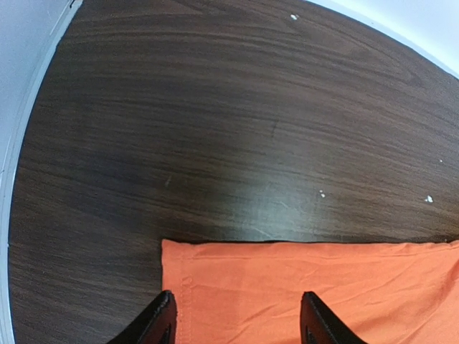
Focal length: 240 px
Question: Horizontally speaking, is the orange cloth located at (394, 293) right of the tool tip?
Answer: Yes

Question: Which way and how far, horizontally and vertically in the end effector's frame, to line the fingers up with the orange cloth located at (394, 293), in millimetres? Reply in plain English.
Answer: In the gripper frame, pointing the fingers straight at the orange cloth located at (394, 293) calls for a shift of 140 mm right and 74 mm down.

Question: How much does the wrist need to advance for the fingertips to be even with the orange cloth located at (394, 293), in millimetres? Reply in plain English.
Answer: The approach-axis offset between the TCP and the orange cloth located at (394, 293) is 48 mm.

